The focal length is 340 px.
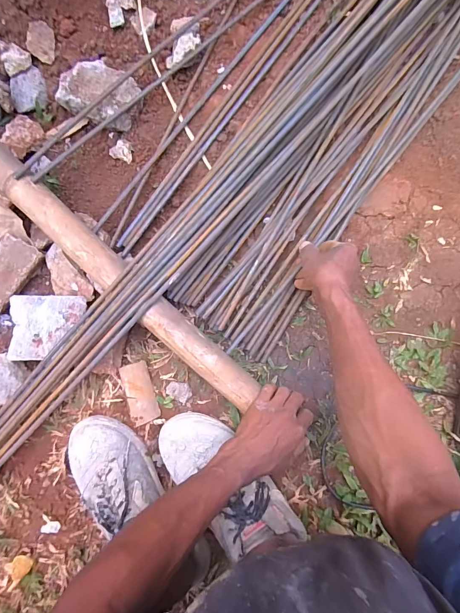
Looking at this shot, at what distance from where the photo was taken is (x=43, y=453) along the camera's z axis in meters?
0.505

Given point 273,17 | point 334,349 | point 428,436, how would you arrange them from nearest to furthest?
1. point 428,436
2. point 334,349
3. point 273,17

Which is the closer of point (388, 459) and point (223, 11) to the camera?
point (388, 459)

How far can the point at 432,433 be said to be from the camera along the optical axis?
0.300m

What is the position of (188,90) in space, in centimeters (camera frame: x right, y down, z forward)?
(-6.7, -34.6, 54.5)

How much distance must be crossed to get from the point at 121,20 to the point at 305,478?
0.764 metres

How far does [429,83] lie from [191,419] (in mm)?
627

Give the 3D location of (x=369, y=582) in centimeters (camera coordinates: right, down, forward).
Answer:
(6.2, 12.4, 15.0)

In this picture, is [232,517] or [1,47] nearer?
[232,517]

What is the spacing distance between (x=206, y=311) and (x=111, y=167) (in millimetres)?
284

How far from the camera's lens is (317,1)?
55.6 cm

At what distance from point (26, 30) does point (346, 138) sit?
0.530 metres

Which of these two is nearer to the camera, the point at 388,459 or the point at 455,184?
the point at 388,459

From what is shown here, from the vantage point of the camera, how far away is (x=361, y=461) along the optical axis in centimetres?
31.8

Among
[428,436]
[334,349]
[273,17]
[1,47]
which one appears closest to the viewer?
[428,436]

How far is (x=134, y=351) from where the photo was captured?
0.530m

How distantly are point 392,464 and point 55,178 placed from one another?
60.3 cm

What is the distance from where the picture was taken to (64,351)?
0.453 m

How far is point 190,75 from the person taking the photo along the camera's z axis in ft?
1.800

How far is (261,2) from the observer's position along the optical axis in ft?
1.838

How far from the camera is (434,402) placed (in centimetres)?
51.0

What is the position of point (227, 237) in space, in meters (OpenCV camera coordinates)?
(-0.005, -0.106, 0.521)

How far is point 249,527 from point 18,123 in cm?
67.8
